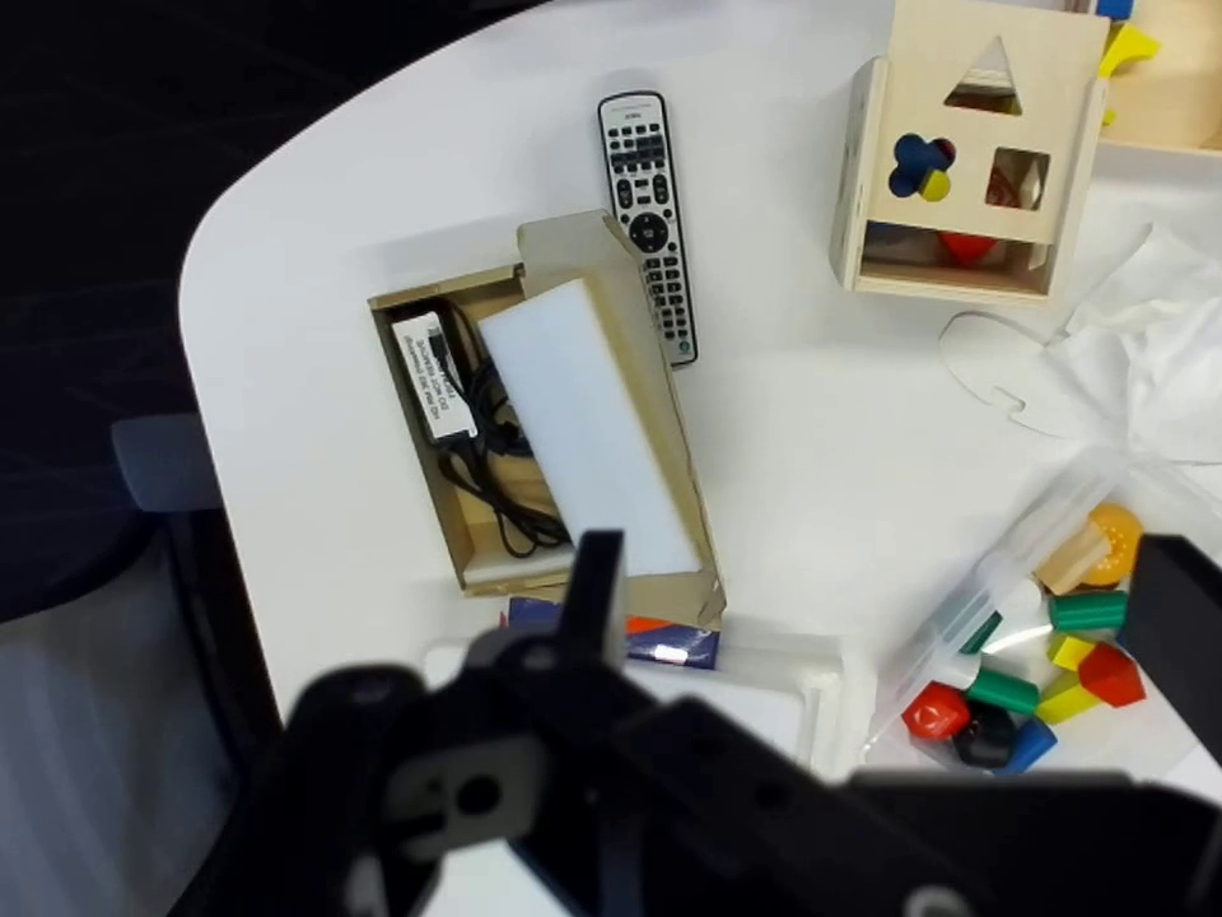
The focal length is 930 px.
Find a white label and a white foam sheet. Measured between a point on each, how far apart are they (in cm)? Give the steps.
White label: at (446, 412), depth ≈ 78.7 cm
White foam sheet: at (542, 335), depth ≈ 71.7 cm
Difference across the image ≈ 10.8 cm
Depth difference = 78.7 - 71.7 = 7.0 cm
Total distance = √(difference across the image² + depth difference²) = √(10.8² + 7.0²) = 12.9 cm
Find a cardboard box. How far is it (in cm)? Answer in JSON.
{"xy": [575, 250], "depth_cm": 68.5}
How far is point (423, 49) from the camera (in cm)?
141.4
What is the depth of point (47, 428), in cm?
163.9
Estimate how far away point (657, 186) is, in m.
0.72
